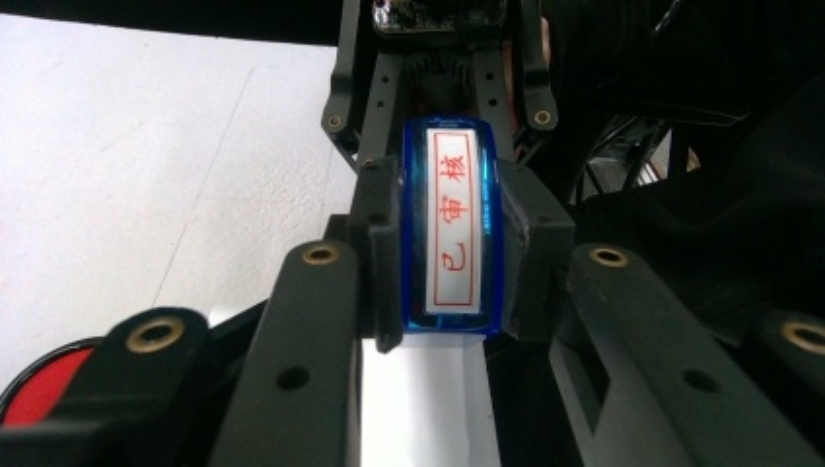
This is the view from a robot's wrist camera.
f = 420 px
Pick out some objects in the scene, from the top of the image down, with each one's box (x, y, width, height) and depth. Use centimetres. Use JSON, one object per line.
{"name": "white paper", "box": [362, 335, 138, 132], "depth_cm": 23.2}
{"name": "red round ink pad", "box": [0, 339, 101, 87], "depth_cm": 20.0}

